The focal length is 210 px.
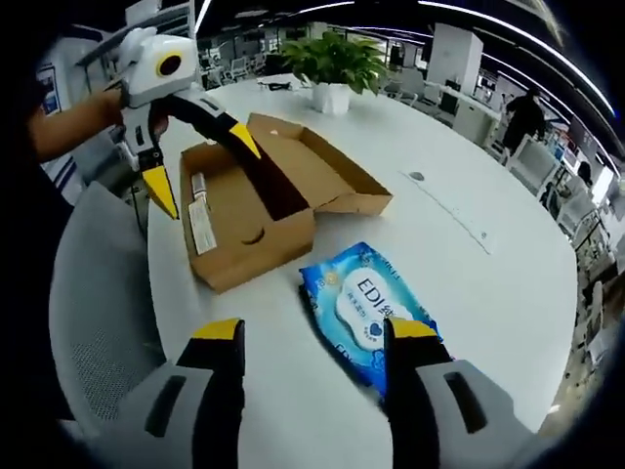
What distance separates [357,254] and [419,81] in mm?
3306

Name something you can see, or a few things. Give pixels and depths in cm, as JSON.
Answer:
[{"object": "shoe box", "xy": [259, 200], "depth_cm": 37.6}, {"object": "white worktop", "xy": [469, 195], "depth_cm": 41.5}, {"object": "blue wipes pack", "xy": [363, 308], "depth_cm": 22.3}, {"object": "potted plant", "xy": [332, 63], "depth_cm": 49.8}]

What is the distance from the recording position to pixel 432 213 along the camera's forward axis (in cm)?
36.9

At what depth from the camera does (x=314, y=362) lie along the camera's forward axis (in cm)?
21.2

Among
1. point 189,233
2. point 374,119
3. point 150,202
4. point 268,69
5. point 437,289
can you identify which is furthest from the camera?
point 268,69

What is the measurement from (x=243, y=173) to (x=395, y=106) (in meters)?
0.84

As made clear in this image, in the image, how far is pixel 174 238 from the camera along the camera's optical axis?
32.0 cm

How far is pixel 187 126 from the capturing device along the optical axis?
684mm

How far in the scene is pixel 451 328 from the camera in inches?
8.94

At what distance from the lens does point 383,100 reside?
0.90 m

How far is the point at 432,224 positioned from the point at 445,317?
7.17 inches

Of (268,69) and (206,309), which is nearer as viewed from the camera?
(206,309)

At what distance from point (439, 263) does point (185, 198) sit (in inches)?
16.90

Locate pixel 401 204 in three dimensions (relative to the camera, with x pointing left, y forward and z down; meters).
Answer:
(-0.176, 0.382, -0.053)

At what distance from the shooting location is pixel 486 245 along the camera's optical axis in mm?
319

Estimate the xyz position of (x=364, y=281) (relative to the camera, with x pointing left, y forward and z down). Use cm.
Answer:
(-6.3, 24.4, 6.3)

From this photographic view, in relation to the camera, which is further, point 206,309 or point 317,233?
point 317,233

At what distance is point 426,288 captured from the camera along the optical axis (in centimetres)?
27.1
